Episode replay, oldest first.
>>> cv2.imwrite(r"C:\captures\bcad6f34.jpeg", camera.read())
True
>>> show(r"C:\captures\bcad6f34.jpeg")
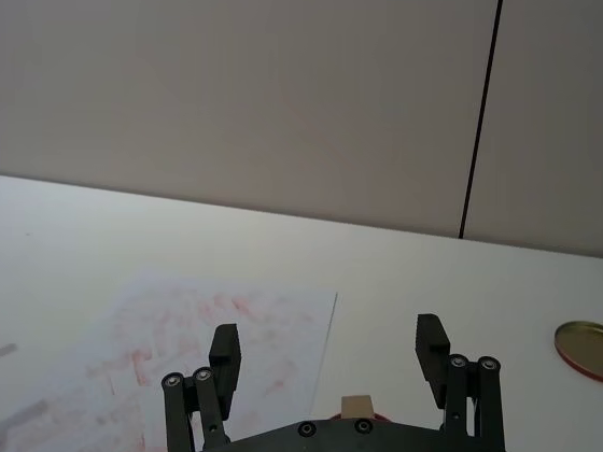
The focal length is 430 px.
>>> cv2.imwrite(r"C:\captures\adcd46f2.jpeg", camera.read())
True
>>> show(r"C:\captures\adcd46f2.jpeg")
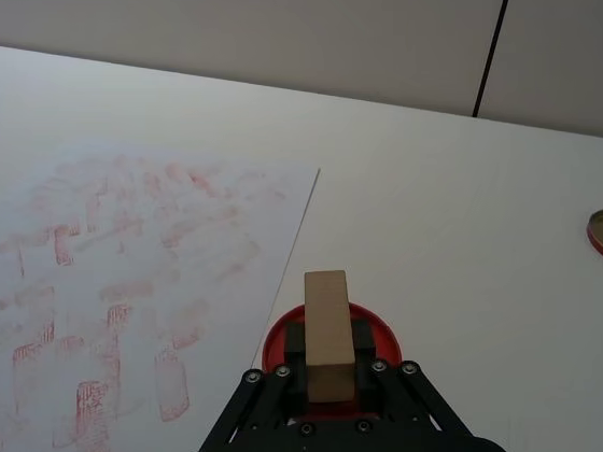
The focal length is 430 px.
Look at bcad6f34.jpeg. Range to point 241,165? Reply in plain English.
Maybe 54 cm.
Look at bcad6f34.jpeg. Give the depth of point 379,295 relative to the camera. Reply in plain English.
About 41 cm from the camera.
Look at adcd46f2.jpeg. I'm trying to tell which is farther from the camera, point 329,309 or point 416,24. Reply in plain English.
Point 416,24, it's more distant.
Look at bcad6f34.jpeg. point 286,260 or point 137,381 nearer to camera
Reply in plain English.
That would be point 137,381.
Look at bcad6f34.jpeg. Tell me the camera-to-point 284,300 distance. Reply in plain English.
I'd estimate 40 cm.
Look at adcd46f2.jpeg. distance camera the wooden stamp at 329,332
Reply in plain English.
16 cm.
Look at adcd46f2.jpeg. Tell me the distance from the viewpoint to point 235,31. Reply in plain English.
The camera is 43 cm from point 235,31.
